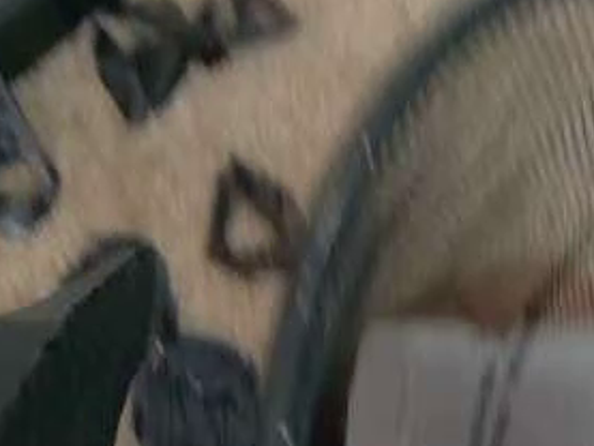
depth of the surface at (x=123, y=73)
Close to 43.5 centimetres.
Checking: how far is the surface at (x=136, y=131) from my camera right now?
Approximately 42.5 centimetres.
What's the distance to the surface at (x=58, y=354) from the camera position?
Somewhere near 9.6 centimetres.
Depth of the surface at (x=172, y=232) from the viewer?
About 40.6 centimetres.
